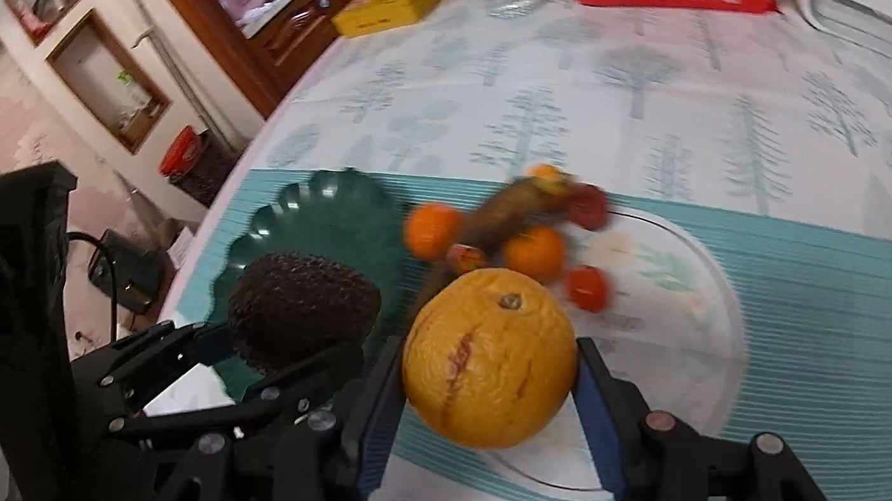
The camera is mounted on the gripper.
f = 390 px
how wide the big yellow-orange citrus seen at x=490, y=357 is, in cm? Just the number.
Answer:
5.3
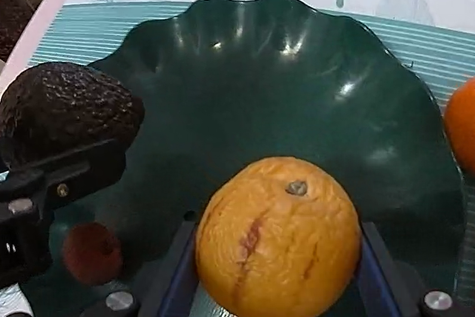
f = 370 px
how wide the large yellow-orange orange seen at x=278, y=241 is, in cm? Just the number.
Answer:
5.0
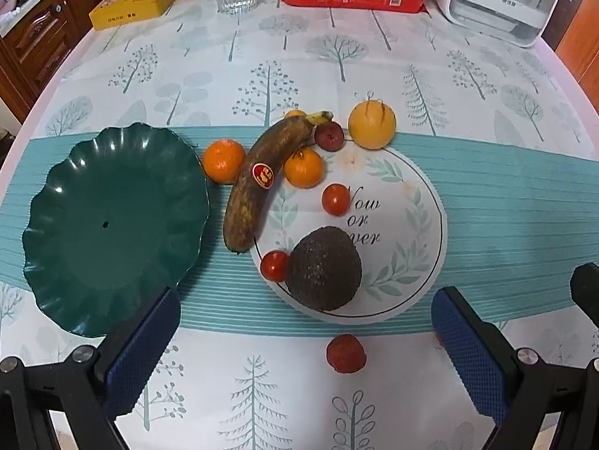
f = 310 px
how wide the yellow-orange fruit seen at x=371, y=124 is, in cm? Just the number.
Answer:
5.2
